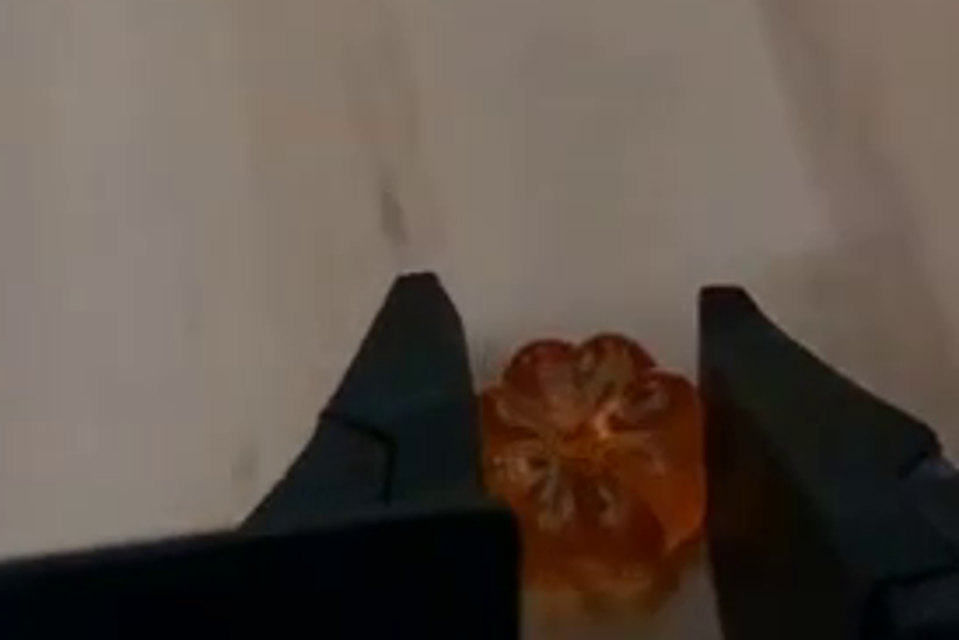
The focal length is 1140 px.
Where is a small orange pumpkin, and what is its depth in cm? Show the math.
Position in the image: (593, 463)
Endpoints: (586, 342), (606, 617)
Apparent span = sqrt((606 - 586)**2 + (617 - 342)**2) = 276 px
Physical span ~ 2.4 cm
Distance from the camera = focal length * physical span / apparent span = 1140 * 2.4 / 276 = 9.9 cm
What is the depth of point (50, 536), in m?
0.114
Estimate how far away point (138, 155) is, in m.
0.135
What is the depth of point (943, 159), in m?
0.114
